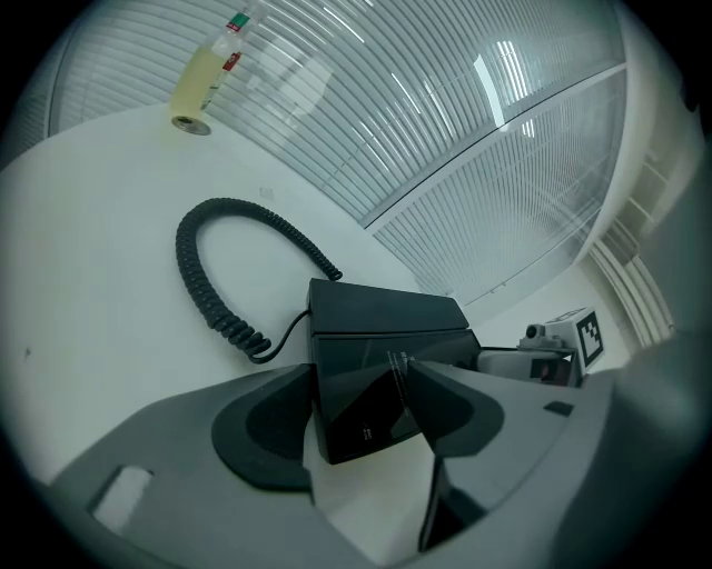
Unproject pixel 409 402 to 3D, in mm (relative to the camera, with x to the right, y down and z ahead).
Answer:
(34, 77, 93)

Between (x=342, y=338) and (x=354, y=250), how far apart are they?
232mm

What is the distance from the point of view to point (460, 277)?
83.5 cm

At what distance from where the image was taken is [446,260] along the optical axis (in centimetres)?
69.9

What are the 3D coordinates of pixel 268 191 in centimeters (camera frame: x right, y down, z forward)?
(-12.3, -12.7, 19.9)

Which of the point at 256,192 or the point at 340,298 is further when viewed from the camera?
the point at 256,192

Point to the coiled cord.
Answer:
[196, 278]

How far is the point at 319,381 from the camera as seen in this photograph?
9.1 centimetres

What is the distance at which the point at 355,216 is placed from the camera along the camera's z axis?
46.4 cm

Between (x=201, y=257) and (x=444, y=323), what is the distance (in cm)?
20.6

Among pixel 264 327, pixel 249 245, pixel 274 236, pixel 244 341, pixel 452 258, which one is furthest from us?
pixel 452 258

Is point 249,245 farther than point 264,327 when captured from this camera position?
Yes

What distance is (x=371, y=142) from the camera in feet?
1.032

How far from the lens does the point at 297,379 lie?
0.076m

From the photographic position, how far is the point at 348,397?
3.56 inches

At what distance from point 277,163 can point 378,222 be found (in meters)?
0.293

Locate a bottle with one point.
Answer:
(207, 69)

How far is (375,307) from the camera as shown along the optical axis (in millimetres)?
129

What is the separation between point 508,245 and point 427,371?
0.997 metres
